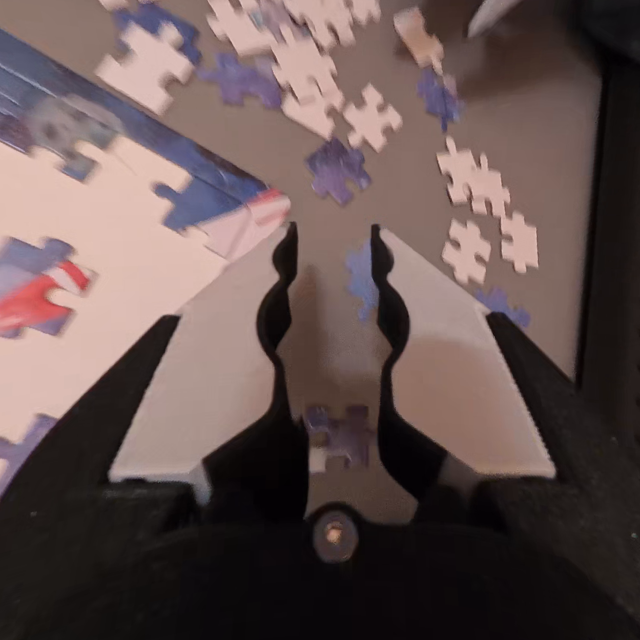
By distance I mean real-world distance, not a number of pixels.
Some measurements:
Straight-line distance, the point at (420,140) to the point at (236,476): two hundred twenty-five millimetres.
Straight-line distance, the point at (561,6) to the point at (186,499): four hundred forty-three millimetres.
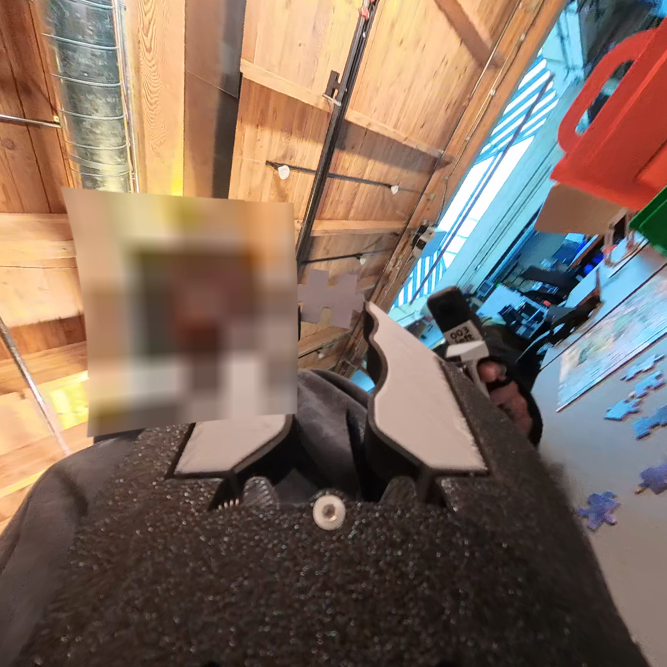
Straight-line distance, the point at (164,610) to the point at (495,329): three thousand two hundred sixty-seven millimetres.
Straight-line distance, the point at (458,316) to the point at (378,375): two hundred ninety-nine millimetres.
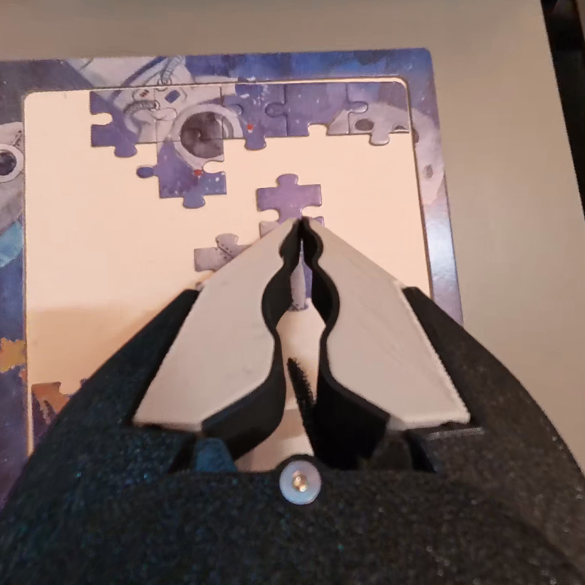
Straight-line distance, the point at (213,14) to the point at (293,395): one hundred ninety-two millimetres.
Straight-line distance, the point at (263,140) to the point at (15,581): one hundred sixty-three millimetres.
